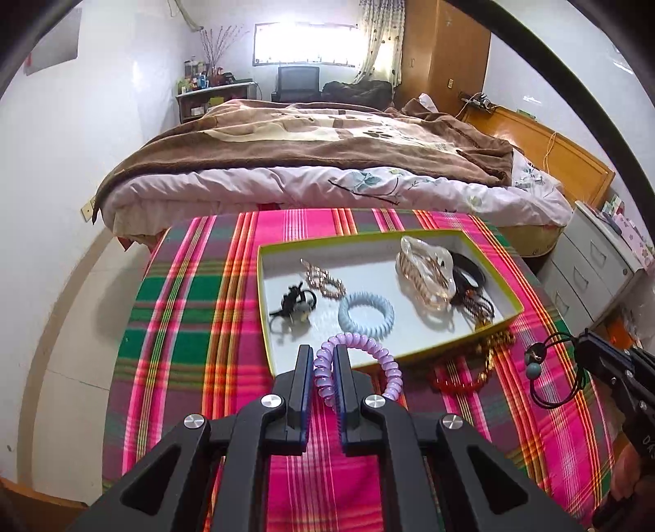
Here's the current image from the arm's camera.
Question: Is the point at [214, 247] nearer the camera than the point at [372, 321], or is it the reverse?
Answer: point at [372, 321]

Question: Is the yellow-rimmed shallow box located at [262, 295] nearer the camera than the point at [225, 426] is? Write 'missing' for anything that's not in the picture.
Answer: no

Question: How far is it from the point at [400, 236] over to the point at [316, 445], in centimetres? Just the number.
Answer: 25.1

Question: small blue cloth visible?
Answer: no

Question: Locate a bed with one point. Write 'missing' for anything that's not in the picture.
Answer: [307, 164]

